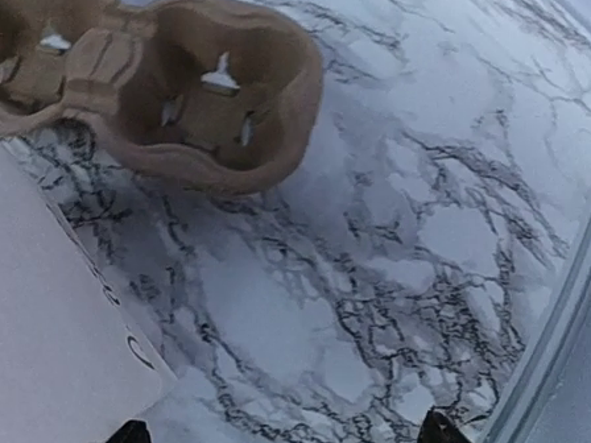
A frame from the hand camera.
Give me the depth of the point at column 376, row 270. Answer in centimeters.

About 24.2 cm from the camera.

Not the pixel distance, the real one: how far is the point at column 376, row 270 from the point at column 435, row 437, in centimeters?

I'd say 15.8 cm.

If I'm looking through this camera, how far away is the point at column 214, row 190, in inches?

Its depth is about 7.7 in.

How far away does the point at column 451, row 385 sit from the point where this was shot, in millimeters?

The depth is 235 mm.

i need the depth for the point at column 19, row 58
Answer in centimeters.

Its depth is about 22.6 cm.

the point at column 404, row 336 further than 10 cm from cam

Yes

